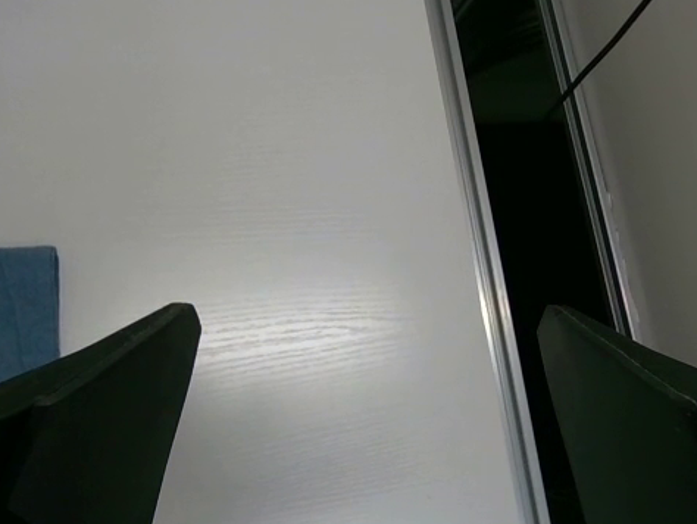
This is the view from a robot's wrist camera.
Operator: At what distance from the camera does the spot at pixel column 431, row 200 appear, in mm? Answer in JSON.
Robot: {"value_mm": 471}
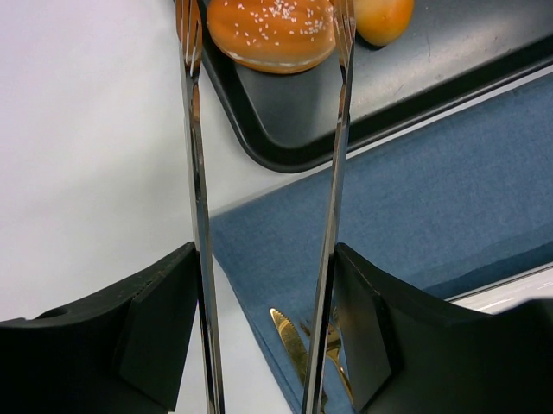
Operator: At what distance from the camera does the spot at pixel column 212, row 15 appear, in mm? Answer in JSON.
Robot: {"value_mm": 206}
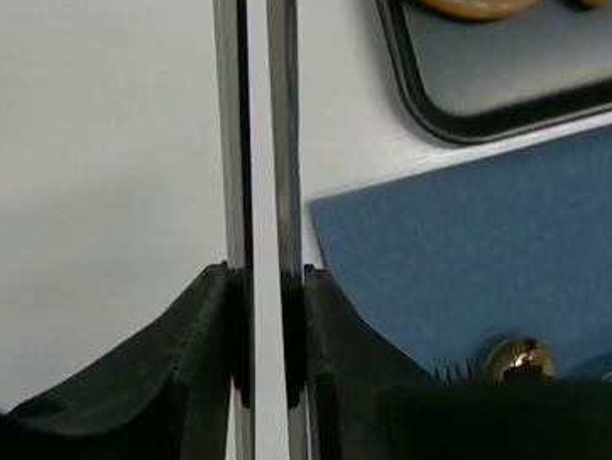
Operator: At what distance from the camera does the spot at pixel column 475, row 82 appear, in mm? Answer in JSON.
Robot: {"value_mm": 356}
